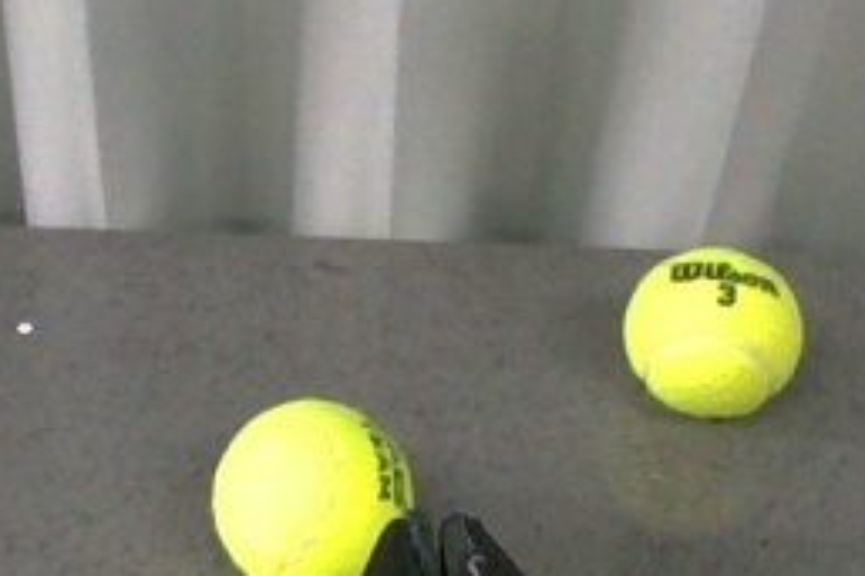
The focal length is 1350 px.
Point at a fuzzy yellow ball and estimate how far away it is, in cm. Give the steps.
Position in the image: (715, 318)
Endpoints: (624, 331), (802, 331)
Size in pixels = 802 - 624 = 178 px
Actual size ≈ 6.9 cm
Distance = focal length * actual size / size in pixels = 1350 * 6.9 / 178 = 52.3 cm
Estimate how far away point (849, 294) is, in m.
0.644
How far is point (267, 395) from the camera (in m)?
0.552
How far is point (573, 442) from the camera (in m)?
0.538
